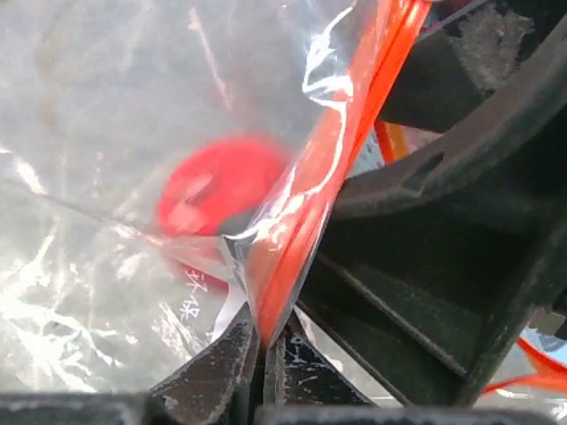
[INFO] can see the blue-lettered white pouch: False.
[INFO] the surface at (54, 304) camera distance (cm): 33
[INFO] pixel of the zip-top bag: (45, 126)
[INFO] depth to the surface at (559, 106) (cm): 8
